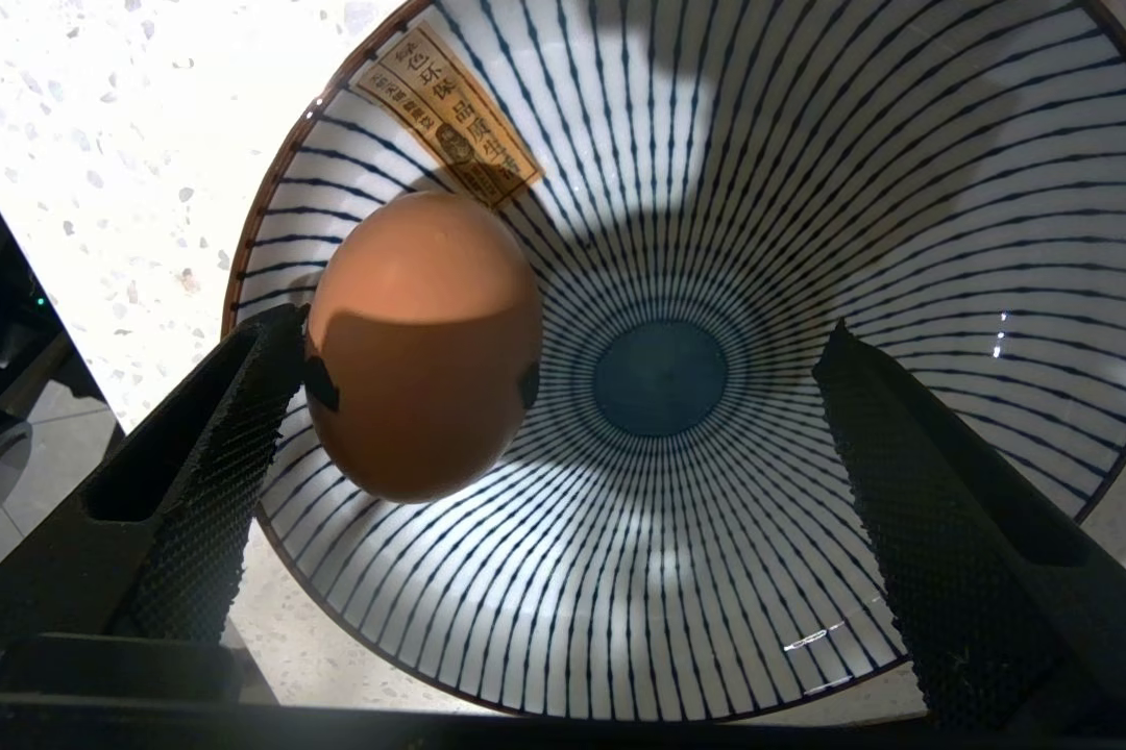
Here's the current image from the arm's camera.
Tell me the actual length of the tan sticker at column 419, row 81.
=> 35 mm.
